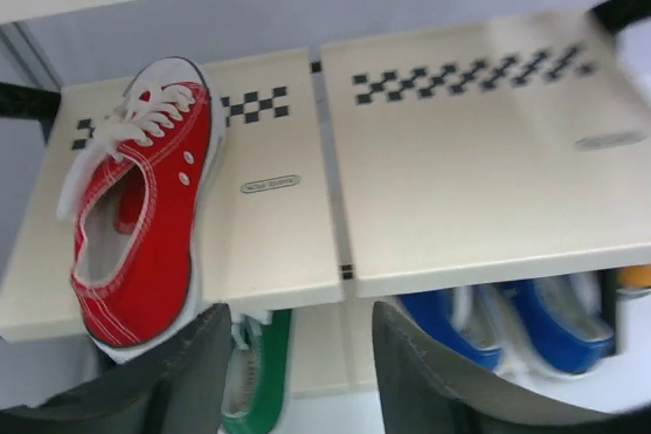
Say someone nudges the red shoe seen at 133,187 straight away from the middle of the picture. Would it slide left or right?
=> Left.
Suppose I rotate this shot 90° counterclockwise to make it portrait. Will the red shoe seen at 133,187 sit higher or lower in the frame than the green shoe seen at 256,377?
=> Lower.
